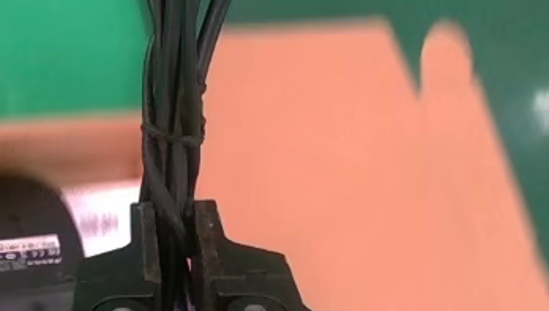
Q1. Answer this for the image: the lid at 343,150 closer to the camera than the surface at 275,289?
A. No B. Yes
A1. A

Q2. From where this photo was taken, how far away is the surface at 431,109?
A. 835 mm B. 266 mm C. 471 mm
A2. C

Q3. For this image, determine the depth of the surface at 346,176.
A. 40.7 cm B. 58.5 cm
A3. A

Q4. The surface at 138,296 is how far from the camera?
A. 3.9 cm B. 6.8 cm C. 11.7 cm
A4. C

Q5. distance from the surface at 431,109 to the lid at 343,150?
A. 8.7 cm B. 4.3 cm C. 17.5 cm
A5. A

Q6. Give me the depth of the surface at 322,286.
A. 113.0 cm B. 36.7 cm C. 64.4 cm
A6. B

